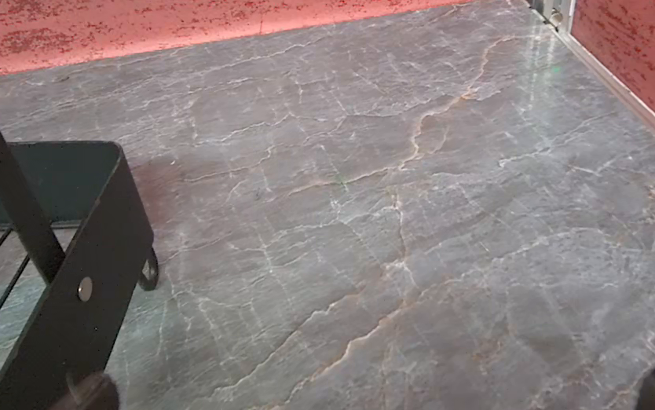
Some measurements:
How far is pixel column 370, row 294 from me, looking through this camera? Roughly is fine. 26cm
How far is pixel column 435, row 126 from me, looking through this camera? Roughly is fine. 33cm
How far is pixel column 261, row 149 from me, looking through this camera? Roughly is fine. 33cm
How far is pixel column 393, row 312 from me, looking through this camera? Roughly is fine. 25cm
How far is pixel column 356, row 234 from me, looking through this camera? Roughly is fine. 28cm
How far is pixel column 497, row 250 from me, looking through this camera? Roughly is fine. 26cm
